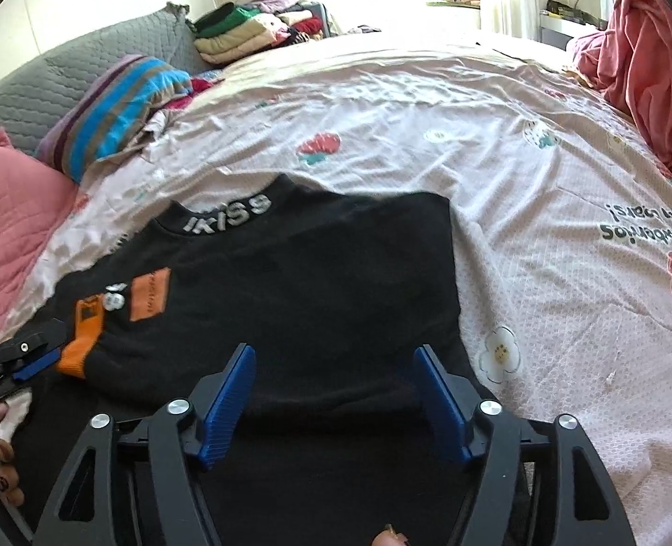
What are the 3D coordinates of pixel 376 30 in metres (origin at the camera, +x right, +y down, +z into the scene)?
(0.323, -1.901, 1.650)

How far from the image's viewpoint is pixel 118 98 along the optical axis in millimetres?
537

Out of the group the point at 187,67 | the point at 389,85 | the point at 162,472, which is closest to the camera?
the point at 162,472

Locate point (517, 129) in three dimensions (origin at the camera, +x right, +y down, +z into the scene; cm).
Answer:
(23.7, -18.8, 28.8)

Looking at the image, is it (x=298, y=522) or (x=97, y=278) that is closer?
(x=298, y=522)

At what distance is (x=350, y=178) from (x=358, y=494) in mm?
264

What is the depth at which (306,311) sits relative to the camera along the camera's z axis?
18.1 cm

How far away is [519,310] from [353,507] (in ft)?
0.490

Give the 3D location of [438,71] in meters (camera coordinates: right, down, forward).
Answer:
(0.204, -0.401, 0.446)

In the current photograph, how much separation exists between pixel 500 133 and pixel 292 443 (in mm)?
382

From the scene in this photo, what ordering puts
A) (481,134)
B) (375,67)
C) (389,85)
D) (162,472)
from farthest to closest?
(375,67)
(389,85)
(481,134)
(162,472)

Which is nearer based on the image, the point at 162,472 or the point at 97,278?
the point at 162,472

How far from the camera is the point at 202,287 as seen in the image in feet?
0.694

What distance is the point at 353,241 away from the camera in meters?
0.202

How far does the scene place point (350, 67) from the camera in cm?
51.4

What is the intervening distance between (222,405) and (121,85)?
985mm

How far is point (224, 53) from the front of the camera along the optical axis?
127.9 centimetres

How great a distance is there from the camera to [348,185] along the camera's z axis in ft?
0.894

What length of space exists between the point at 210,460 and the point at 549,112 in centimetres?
53.2

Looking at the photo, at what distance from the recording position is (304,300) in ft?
0.612

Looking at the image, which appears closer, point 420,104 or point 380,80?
point 420,104

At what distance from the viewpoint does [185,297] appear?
20.9 centimetres

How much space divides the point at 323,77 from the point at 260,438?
0.628 metres
